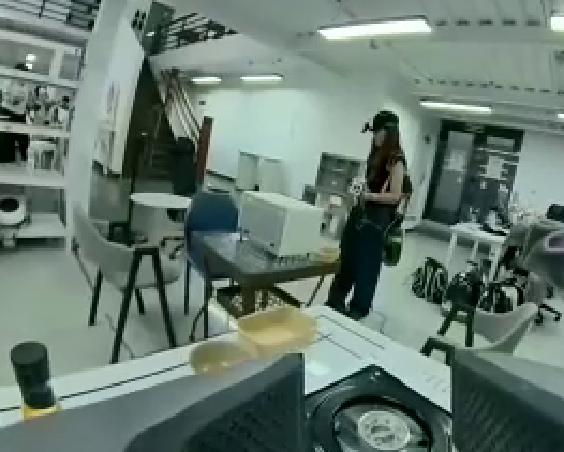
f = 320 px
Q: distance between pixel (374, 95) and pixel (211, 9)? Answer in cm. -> 265.3 cm.
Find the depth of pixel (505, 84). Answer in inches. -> 158.5 in.
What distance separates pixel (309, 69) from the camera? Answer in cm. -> 525.5 cm.
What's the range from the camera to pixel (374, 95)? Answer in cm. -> 466.0 cm.
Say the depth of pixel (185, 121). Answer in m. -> 6.418 m.
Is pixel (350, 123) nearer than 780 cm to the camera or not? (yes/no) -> Yes.
